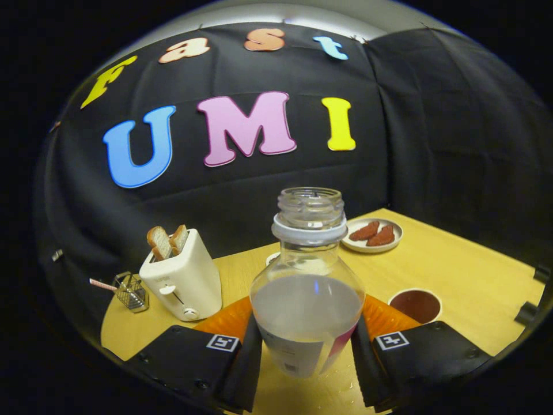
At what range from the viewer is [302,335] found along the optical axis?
69 millimetres

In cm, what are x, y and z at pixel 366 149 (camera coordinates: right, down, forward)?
(43.4, -33.8, 81.9)

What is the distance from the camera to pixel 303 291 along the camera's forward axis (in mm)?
79

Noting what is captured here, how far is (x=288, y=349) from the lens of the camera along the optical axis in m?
0.07

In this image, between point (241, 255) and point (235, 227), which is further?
point (235, 227)

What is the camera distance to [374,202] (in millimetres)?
894

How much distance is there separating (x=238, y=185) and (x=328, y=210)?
59.9cm

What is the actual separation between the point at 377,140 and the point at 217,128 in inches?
30.73

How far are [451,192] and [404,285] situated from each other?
73.5cm

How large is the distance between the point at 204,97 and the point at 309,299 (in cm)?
76.1

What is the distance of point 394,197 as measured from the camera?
3.078 feet

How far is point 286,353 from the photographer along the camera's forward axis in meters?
0.08

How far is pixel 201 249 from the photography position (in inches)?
16.63

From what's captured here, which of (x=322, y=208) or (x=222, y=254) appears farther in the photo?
(x=222, y=254)

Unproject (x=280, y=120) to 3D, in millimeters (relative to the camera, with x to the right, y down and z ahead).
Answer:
(3, -386, 658)

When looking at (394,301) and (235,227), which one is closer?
(394,301)

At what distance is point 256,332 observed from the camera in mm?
83

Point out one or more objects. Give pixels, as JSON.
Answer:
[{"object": "striped straw", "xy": [102, 285]}]
